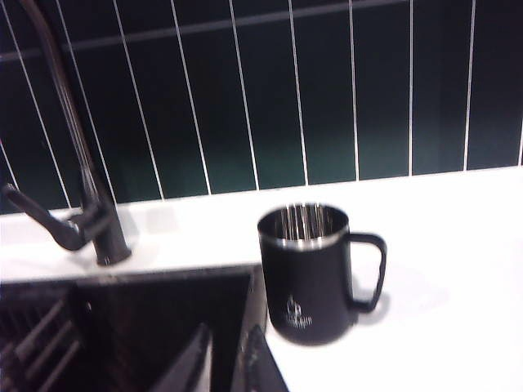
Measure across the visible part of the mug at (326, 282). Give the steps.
Real size ≈ 12.6 cm
Edges: (317, 204), (334, 339)
Apparent size = √((334 - 317)² + (339 - 204)²) = 136 px
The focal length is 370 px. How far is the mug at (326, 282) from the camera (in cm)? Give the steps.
Distance from the camera = focal length × real size / apparent size = 370 × 12.6 / 136 = 34.3 cm
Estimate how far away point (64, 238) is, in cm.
45.4
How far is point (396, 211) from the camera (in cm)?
56.8
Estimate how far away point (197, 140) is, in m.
0.559
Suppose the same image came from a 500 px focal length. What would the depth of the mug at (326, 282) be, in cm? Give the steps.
Distance from the camera = focal length × real size / apparent size = 500 × 12.6 / 136 = 46.3 cm
